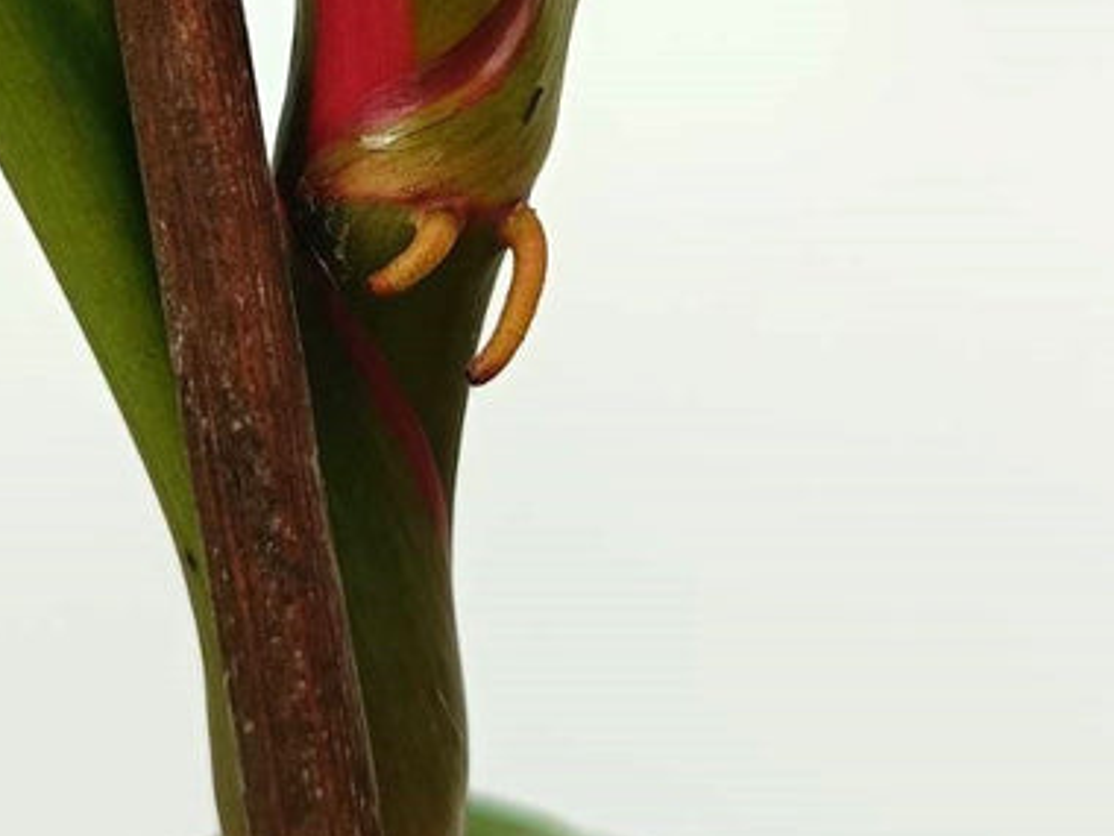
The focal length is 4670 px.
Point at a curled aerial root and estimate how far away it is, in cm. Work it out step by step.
Position in the image: (517, 291)
Edges: (493, 379), (529, 209)
Size in pixels = sqrt((529 - 493)^2 + (379 - 209)^2) = 174 px
True size ≈ 1.0 cm
Distance = focal length * true size / size in pixels = 4670 * 1.0 / 174 = 26.8 cm
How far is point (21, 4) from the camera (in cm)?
27.7
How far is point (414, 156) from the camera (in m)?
0.28
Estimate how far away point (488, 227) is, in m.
0.28
